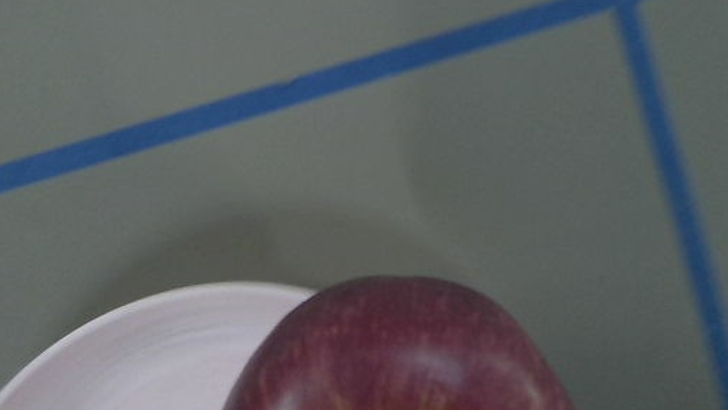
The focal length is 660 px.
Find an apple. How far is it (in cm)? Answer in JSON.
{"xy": [384, 363], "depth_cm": 14.1}
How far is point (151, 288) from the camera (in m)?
0.255
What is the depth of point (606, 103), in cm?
27.0
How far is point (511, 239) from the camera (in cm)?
26.4
